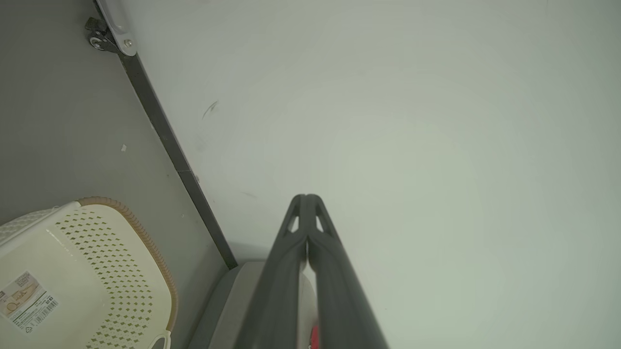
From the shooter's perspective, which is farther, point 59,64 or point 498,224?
point 498,224

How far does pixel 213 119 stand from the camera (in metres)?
0.583

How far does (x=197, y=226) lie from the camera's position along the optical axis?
2.459 ft

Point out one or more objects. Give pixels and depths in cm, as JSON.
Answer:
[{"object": "basket", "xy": [96, 271], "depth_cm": 40.8}]

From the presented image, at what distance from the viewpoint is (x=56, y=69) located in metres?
0.387

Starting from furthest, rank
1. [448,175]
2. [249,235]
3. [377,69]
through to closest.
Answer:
[249,235]
[448,175]
[377,69]

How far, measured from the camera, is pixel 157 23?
0.467 meters

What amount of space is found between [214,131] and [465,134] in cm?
60.6

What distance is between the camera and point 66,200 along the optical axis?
1.289 ft

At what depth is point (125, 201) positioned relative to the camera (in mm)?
508

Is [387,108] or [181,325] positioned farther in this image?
[181,325]

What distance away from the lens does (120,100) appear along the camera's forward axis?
51.4cm

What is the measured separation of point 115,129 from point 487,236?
98.3cm

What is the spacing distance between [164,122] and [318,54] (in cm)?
41.9

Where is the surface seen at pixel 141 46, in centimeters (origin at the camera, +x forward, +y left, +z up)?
(49.3, 36.5, 26.5)

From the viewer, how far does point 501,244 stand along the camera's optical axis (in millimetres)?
676

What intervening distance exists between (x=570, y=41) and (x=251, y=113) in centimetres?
66.2

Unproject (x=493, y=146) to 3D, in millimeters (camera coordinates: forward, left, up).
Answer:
(549, -428, 53)
